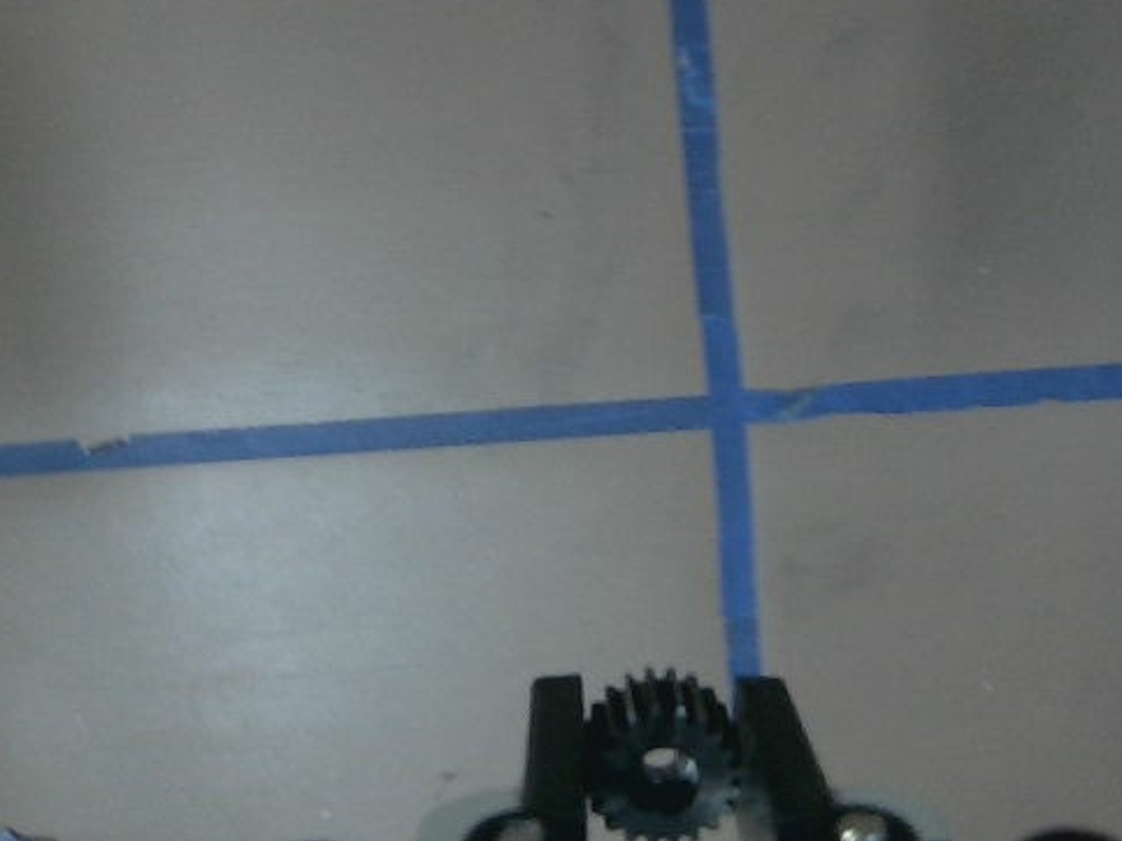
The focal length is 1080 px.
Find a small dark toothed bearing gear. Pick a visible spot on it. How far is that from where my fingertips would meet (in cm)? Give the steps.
Where the fingertips would meet: pixel (658, 744), depth ≈ 16.0 cm
Small dark toothed bearing gear: pixel (663, 739), depth ≈ 13.8 cm
Ahead = object depth - fingertip depth = 13.8 - 16.0 = -2.2 cm
Right of the fingertips ≈ -0.1 cm
Down from the fingertips ≈ -0.8 cm
Straight-line distance = √(ahead² + right² + down²) = √((-2.2)² + (-0.1)² + (-0.8)²) = 2.3 cm
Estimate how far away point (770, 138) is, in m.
0.288
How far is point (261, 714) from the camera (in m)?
0.337
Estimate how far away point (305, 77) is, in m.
0.294
